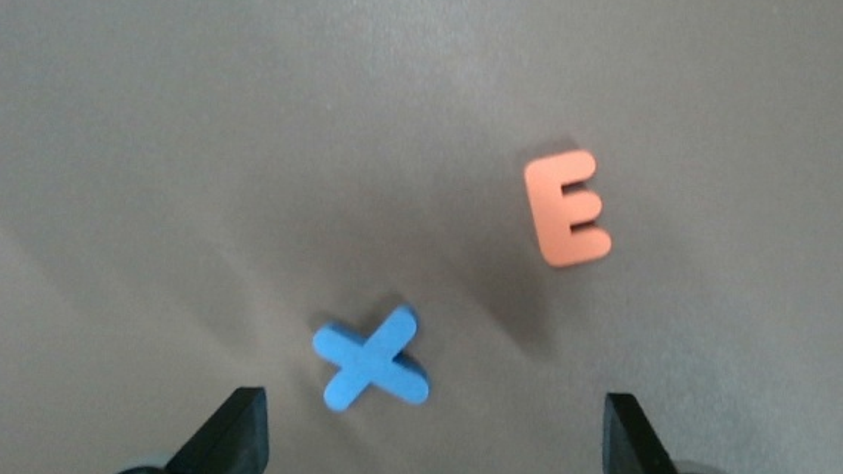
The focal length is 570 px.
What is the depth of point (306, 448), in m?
0.183
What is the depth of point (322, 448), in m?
0.183
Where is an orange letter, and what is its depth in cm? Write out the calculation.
Location: (558, 211)
Endpoints: (557, 155), (578, 262)
Size in pixels = sqrt((578 - 557)**2 + (262 - 155)**2) = 109 px
Physical size ~ 3.2 cm
Depth = focal length * physical size / size in pixels = 570 * 3.2 / 109 = 16.7 cm
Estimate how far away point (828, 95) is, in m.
0.170
